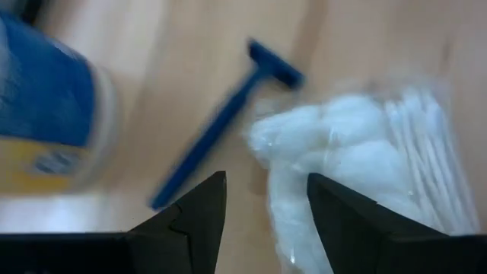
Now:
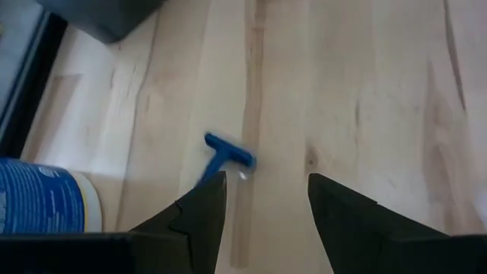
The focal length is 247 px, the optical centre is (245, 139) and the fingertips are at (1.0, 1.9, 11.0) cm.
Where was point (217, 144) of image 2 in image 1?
[260, 58]
